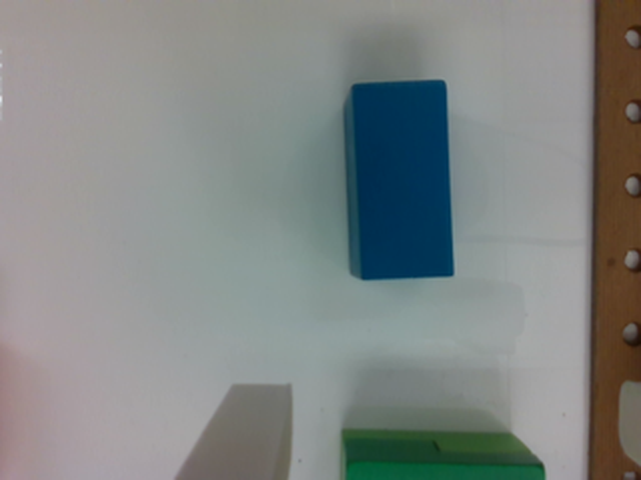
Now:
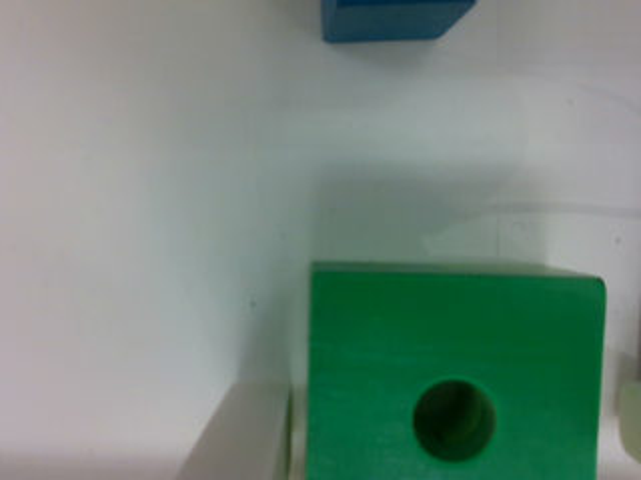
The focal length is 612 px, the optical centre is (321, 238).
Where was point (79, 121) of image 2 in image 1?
[179, 330]
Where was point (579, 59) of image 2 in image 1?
[533, 285]
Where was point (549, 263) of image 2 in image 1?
[514, 431]
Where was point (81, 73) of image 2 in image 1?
[181, 297]
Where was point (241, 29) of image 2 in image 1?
[293, 265]
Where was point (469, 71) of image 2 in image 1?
[454, 293]
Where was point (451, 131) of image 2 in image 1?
[442, 335]
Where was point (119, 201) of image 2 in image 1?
[206, 386]
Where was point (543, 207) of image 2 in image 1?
[509, 390]
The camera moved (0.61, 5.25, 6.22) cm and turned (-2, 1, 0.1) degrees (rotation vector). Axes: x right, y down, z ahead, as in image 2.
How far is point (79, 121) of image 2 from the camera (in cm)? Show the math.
In image 1: (179, 330)
Lens distortion: small
Corrected for the turn = (179, 330) rotated by (2, -1, -0.1) degrees = (169, 309)
Parallax in y = 309 - 121 = 188 px
Pixels from centre = 309 - 238 = 71 px
Depth = (focal length * move down - pixels from centre * move ahead) / parallax = (612 * 5.25 - 71 * 6.22) / 188 = (3213 - 441.62) / 188 = 2771.38 / 188 = 14.7 cm
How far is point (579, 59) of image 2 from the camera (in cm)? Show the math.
In image 1: (533, 285)
Lens distortion: small
Corrected for the turn = (533, 285) rotated by (2, -1, -0.1) degrees = (521, 263)
Parallax in y = 263 - 59 = 204 px
Pixels from centre = 263 - 238 = 25 px
Depth = (focal length * move down - pixels from centre * move ahead) / parallax = (612 * 5.25 - 25 * 6.22) / 204 = (3213 - 155.5) / 204 = 3057.5 / 204 = 15.0 cm
